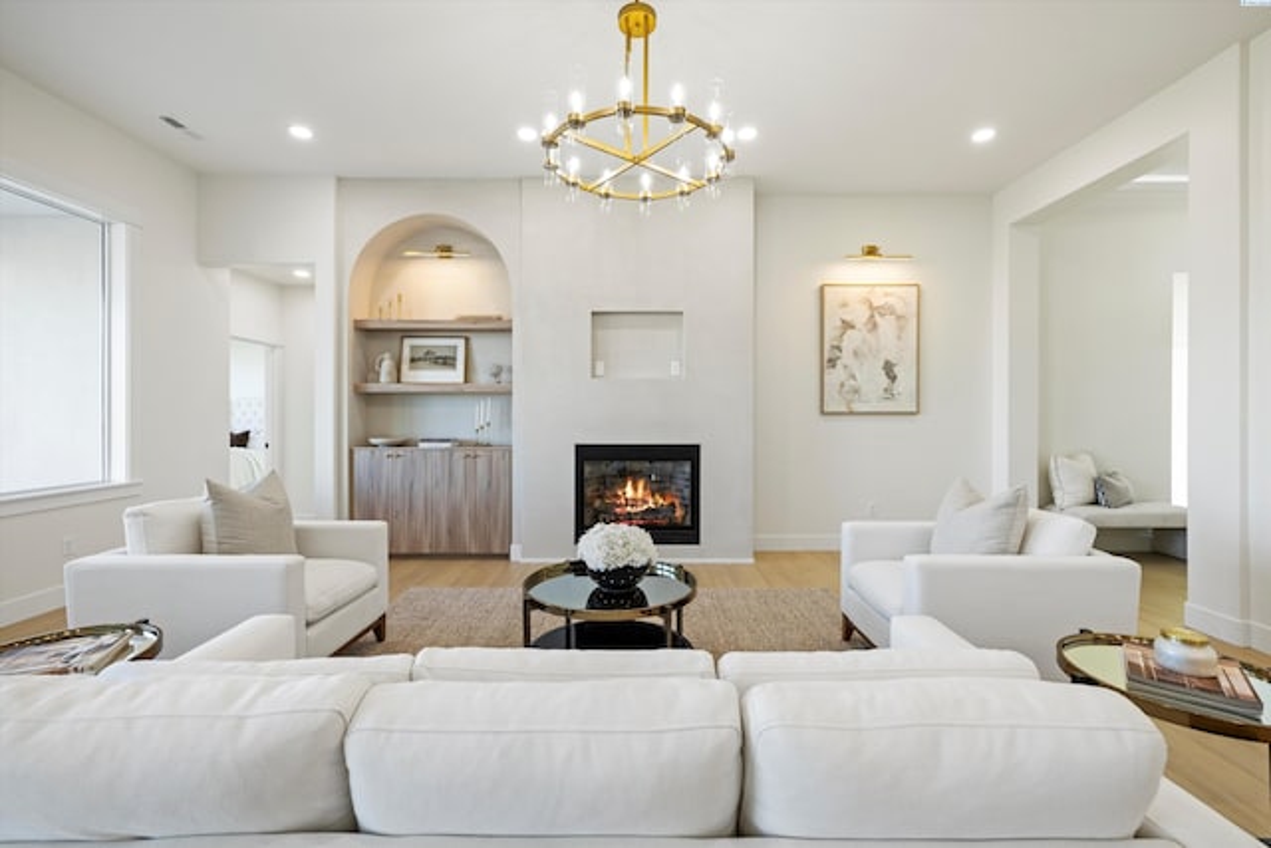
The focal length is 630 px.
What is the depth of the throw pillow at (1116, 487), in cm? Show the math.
Edge pixels: (1094, 490), (1132, 490)
Actual size: about 30.2 cm
Size in pixels = 1132 - 1094 = 38 px
Depth = focal length * actual size / size in pixels = 630 * 30.2 / 38 = 500.7 cm
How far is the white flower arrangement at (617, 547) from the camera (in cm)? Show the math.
Edge pixels: (576, 554), (655, 545)
Actual size: about 32.2 cm
Size in pixels = sqrt((655 - 576)^2 + (554 - 545)^2) = 80 px
Depth = focal length * actual size / size in pixels = 630 * 32.2 / 80 = 253.6 cm
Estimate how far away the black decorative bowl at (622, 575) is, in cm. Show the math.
Edge pixels: (587, 573), (649, 570)
Actual size: about 25.5 cm
Size in pixels = sqrt((649 - 587)^2 + (573 - 570)^2) = 62 px
Depth = focal length * actual size / size in pixels = 630 * 25.5 / 62 = 259.1 cm
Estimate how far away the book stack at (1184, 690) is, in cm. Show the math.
Edge pixels: (1124, 672), (1260, 696)
Actual size: about 33.7 cm
Size in pixels = sqrt((1260 - 1124)^2 + (696 - 672)^2) = 138 px
Depth = focal length * actual size / size in pixels = 630 * 33.7 / 138 = 153.8 cm
